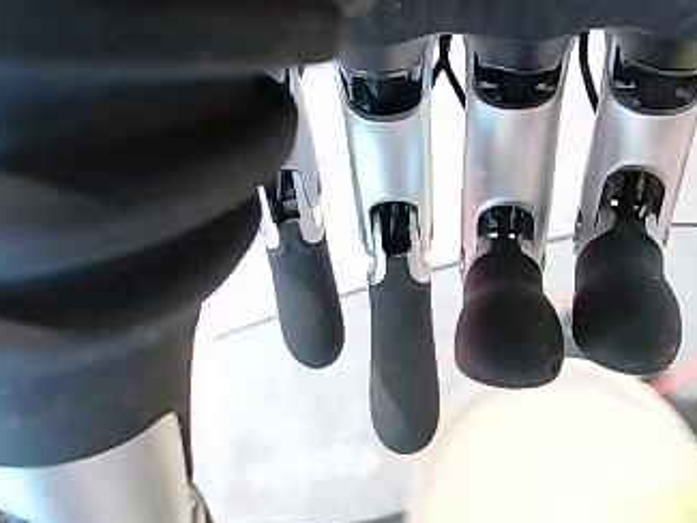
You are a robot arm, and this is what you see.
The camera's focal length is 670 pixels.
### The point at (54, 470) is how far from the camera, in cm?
I'd say 6.8 cm.

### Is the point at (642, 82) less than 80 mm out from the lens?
No

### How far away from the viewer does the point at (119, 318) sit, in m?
Around 0.061 m.

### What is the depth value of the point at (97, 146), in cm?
About 5.6 cm from the camera.

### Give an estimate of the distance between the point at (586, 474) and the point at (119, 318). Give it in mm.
It comes to 359 mm.

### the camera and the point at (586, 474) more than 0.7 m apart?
No

